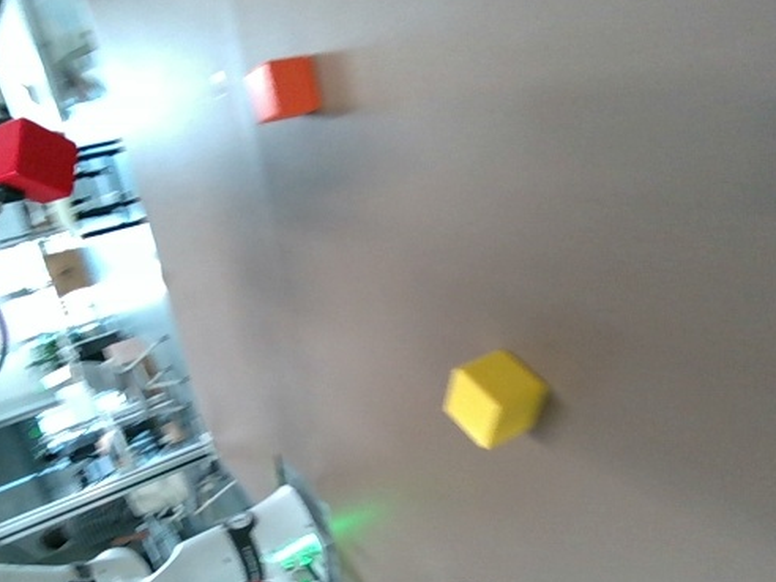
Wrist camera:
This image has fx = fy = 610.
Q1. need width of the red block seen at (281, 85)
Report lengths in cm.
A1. About 4.9 centimeters.

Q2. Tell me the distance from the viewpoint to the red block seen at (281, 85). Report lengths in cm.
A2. About 57.0 centimeters.

